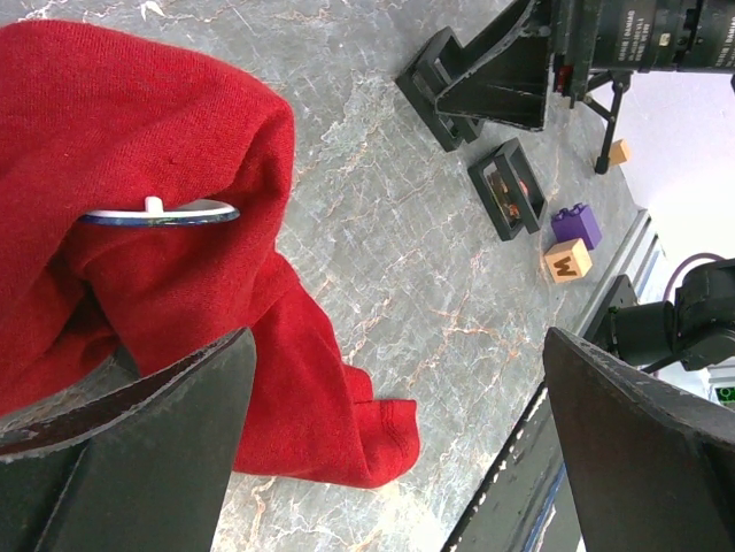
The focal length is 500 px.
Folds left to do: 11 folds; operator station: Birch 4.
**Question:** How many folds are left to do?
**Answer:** There are 11 folds left to do.

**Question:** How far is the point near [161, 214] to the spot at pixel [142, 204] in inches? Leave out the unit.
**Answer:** 0.4

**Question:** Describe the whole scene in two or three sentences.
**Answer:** A large piece of red fabric is bunched up on a grey marble-patterned surface, with a thin white and blue rounded object resting in its folds. Across from it are dark open frames, a purple block and a wooden block marked with a letter. Dark gripper fingers reach in from the bottom, and black robotic equipment is visible on the right.

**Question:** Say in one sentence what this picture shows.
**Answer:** The picture shows a robot workspace with red cloth and a few small objects on a grey marbled surface, seen past two dark gripper fingers.

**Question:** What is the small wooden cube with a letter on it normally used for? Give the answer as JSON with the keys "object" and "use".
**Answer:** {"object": "wooden letter block", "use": "playing, stacking and learning letters"}

